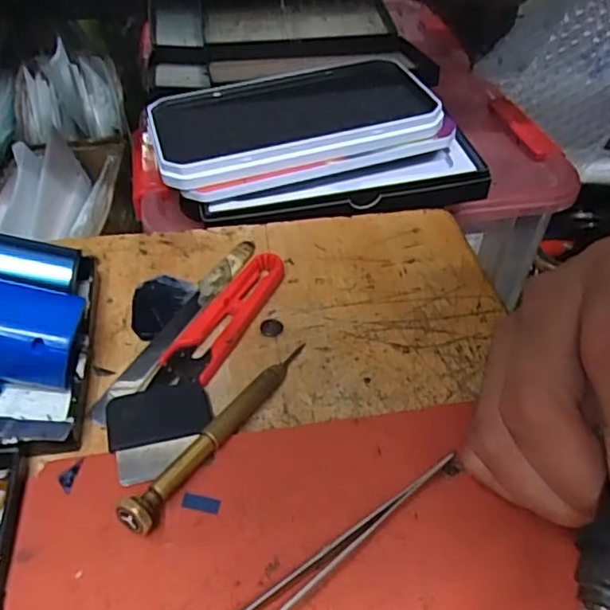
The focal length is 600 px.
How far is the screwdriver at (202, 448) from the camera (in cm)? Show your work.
Opposite edges: (305, 344), (124, 525)
Physical size across the view ~ 10.0 cm
Size in the image = sqrt((305 - 124)**2 + (525 - 344)**2) = 256 px
Depth = focal length * physical size / size in the image = 600 * 10.0 / 256 = 23.4 cm
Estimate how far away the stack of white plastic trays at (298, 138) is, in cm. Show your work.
Opposite edges: (156, 159), (442, 103)
Physical size across the view ~ 19.2 cm
Size in the image = sqrt((442 - 156)**2 + (159 - 103)**2) = 291 px
Depth = focal length * physical size / size in the image = 600 * 19.2 / 291 = 39.6 cm
